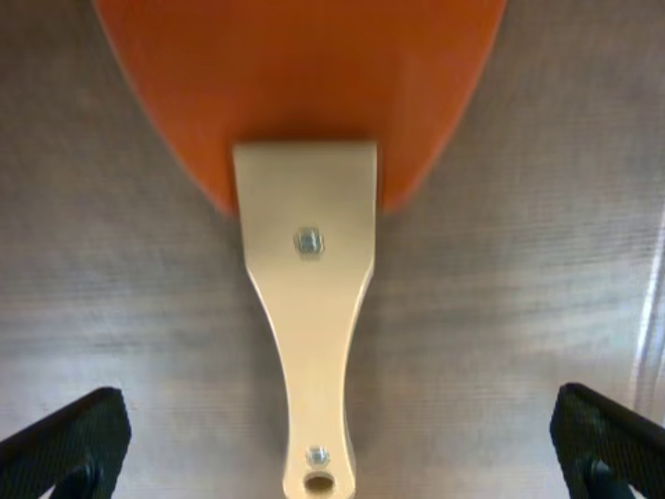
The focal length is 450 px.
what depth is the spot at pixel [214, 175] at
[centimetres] ~11.1 cm
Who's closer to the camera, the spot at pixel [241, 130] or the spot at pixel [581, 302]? the spot at pixel [241, 130]
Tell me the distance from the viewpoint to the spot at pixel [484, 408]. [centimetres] ~15.7 cm
